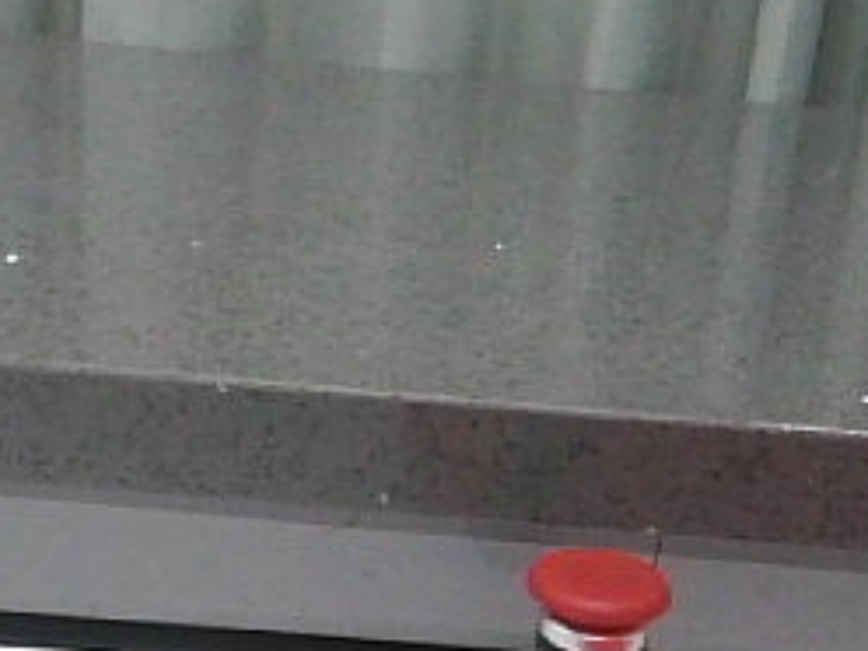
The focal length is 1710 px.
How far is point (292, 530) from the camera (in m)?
0.549
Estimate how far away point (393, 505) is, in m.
0.536
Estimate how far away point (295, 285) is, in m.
0.626
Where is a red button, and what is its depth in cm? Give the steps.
Pixel: (589, 589)
Endpoints: (533, 591), (670, 591)
Size in pixels = 670 - 533 = 137 px
Physical size ≈ 3.6 cm
Depth = focal length · physical size / size in pixels = 1710 · 3.6 / 137 = 44.9 cm
